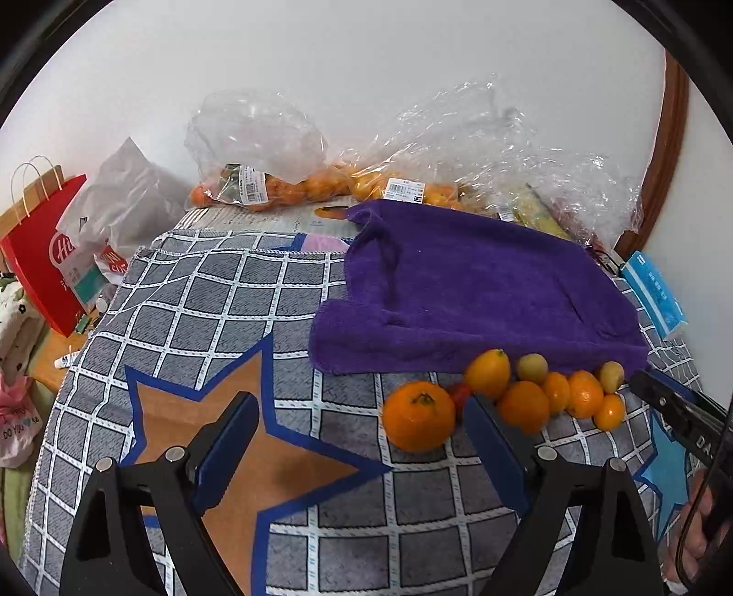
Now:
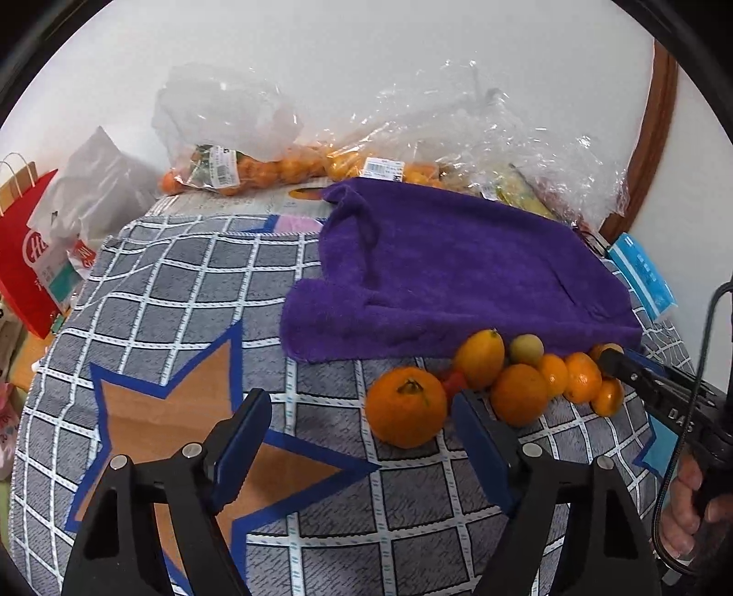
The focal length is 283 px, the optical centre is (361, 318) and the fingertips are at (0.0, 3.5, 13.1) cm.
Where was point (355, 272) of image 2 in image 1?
[377, 292]
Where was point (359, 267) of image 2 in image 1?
[381, 289]
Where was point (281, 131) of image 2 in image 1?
[308, 155]
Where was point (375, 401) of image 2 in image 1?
[392, 410]
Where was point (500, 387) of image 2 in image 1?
[506, 402]
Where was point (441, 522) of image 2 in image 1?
[444, 520]
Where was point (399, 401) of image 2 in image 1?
[412, 411]
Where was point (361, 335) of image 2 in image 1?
[381, 351]
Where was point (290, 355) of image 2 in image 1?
[317, 366]
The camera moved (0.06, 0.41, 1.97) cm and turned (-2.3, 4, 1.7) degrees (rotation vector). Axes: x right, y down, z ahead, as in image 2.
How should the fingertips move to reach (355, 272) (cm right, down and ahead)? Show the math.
Same point in image 1: (377, 292)
Lens distortion: small
With the camera's turn undone = (377, 292) rotated by (2.3, -4, -1.7) degrees = (356, 280)
Parallax in y = 280 - 272 = 8 px, too small to triangulate
Estimated depth ≈ 18.0 cm
Right of the camera = (x - centre x) × depth / focal length = (355 - 361) × 18.0 / 283 = -0.4 cm
Down from the camera = (y - centre y) × depth / focal length = (272 - 318) × 18.0 / 283 = -2.9 cm
Offset = (right, down, depth) - fingertips = (-0.4, -2.9, 18.0) - (0.0, 3.5, 13.1) = (-0.4, -6.4, 4.9) cm
Between the fingers? no
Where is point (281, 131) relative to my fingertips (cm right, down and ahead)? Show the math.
Same point in image 1: (308, 155)
Lens distortion: too large to triangulate
Estimated depth ≈ 22.5 cm
Right of the camera ≈ -7.9 cm
Down from the camera ≈ -18.5 cm
Offset = (right, down, depth) - fingertips = (-7.9, -18.5, 22.5) - (0.0, 3.5, 13.1) = (-7.9, -22.0, 9.4) cm
Between the fingers? no
